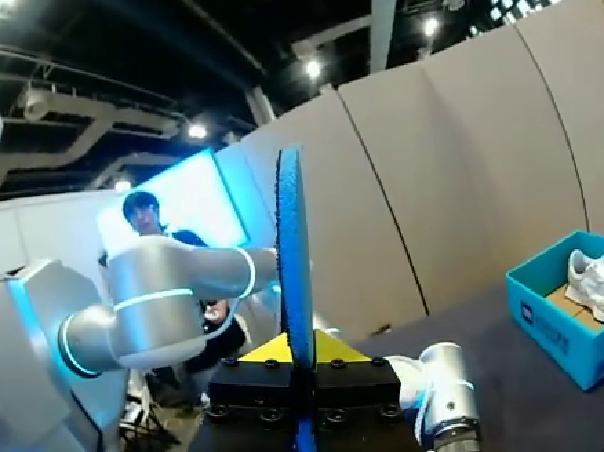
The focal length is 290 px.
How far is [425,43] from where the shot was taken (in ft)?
14.043

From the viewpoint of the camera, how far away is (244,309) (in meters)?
1.953

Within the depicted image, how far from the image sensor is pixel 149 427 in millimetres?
1782

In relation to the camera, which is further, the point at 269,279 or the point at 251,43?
the point at 251,43

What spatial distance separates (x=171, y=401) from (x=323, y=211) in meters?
2.429

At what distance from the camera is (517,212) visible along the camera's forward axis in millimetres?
1594

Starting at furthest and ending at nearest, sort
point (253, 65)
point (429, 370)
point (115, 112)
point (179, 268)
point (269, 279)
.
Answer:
point (253, 65), point (115, 112), point (269, 279), point (429, 370), point (179, 268)

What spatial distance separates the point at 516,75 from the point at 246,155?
2040 mm

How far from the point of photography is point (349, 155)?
1.844 m

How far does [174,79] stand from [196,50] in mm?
641

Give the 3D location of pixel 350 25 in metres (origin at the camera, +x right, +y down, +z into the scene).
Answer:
(0.852, -3.550, 4.193)

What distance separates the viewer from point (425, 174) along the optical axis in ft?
5.796

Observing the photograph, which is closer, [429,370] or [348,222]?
[429,370]

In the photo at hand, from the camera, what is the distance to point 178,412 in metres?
2.135

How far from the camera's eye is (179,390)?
2.357m

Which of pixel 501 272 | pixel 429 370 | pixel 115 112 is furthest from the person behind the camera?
pixel 115 112

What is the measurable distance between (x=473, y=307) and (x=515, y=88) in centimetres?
159.4

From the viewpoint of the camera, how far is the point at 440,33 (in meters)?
4.086

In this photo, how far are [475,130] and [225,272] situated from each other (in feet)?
6.117

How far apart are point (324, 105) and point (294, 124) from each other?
0.249 m

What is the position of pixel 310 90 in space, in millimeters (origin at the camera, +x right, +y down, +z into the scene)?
(176, -2770, 5463)

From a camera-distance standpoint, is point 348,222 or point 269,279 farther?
point 348,222

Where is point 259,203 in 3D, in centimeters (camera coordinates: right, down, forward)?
(-30.7, -16.6, 210.1)
